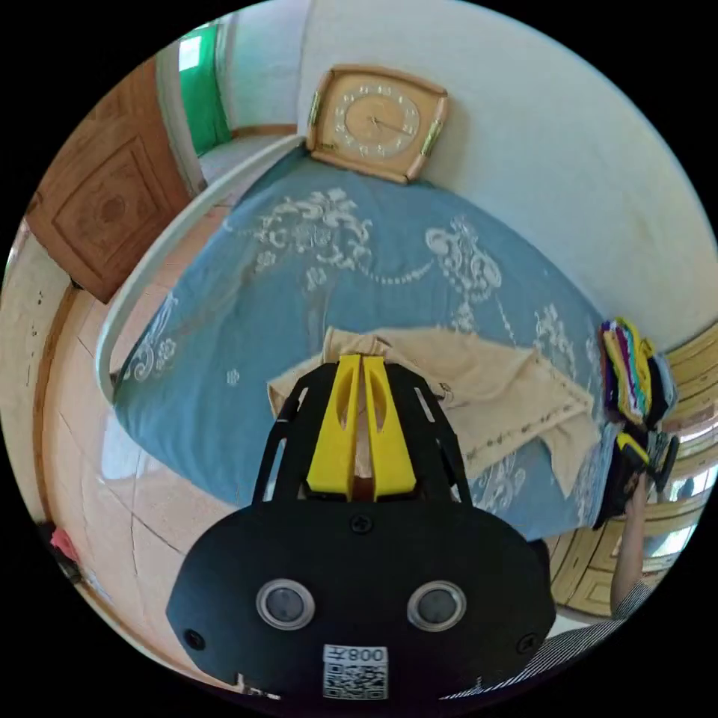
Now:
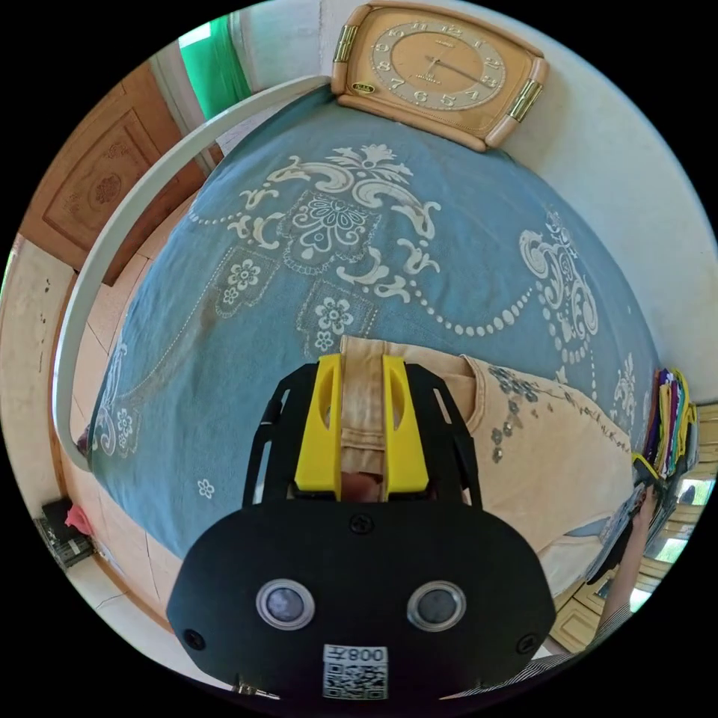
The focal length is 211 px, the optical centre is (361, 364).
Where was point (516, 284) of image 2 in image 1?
[421, 258]
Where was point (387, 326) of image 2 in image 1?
[343, 281]
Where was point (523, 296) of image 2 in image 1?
[427, 263]
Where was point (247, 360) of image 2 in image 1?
[270, 297]
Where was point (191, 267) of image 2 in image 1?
[231, 255]
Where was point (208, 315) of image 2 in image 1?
[245, 277]
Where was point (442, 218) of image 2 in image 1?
[373, 228]
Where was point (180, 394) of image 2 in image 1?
[224, 318]
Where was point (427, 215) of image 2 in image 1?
[364, 228]
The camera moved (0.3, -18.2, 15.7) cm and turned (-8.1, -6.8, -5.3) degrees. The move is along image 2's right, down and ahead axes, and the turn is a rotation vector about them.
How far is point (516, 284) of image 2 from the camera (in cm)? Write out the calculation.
In image 1: (421, 258)
Lens distortion: too large to triangulate
Estimated depth ≈ 23.1 cm
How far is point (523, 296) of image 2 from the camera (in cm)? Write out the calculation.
In image 1: (427, 263)
Lens distortion: too large to triangulate
Estimated depth ≈ 23.0 cm
